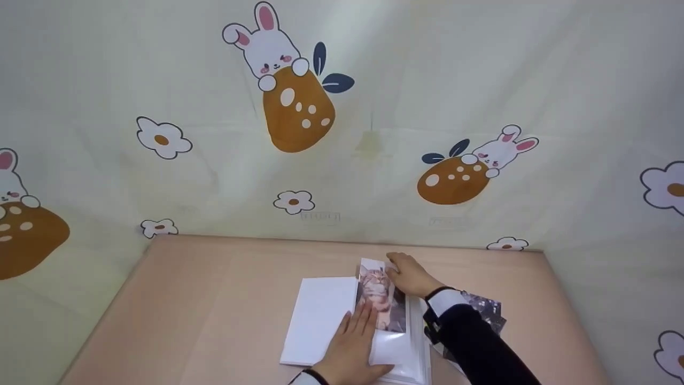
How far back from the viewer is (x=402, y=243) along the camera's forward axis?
2.310ft

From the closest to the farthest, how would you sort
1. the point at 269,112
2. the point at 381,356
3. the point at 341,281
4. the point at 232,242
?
the point at 269,112 → the point at 381,356 → the point at 341,281 → the point at 232,242

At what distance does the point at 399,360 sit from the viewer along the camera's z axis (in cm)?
49.3

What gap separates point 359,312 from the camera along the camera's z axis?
538 mm

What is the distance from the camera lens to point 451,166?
1.663ft

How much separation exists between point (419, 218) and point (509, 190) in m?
0.187

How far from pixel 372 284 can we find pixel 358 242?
0.143 metres

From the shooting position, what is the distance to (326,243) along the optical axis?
71.4 cm

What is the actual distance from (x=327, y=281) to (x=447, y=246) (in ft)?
1.035

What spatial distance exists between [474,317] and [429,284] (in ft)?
0.279

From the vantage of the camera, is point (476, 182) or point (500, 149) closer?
point (500, 149)

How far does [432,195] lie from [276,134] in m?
0.324

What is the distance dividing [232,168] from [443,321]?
459 millimetres

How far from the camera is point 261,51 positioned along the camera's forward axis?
374mm

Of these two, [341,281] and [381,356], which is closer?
[381,356]

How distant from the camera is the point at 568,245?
596 millimetres

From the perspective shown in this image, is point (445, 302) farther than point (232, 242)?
No

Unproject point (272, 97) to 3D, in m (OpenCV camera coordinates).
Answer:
(-0.113, -0.141, 0.424)

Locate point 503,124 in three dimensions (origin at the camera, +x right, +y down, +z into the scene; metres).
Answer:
(0.245, -0.102, 0.433)

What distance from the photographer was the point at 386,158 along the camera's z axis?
0.499 metres

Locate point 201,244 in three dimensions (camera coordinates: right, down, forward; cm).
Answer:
(-36.2, 13.5, 69.7)

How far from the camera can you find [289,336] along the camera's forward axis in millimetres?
554

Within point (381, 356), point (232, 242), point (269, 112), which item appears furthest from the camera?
point (232, 242)
